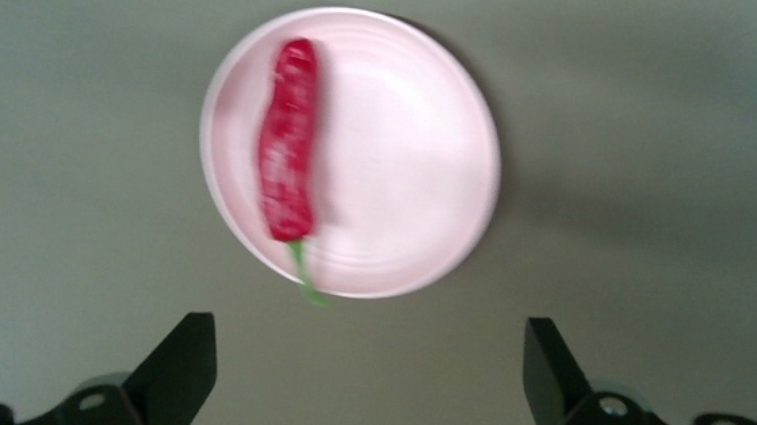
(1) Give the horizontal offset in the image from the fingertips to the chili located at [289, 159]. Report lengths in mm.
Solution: 63 left
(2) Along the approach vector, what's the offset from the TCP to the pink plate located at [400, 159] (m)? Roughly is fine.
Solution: 0.20
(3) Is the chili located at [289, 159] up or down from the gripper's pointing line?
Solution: up
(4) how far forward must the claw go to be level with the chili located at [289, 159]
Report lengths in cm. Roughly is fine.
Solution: 17
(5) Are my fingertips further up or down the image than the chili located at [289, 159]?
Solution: down
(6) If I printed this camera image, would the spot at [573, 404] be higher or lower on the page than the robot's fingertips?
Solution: lower
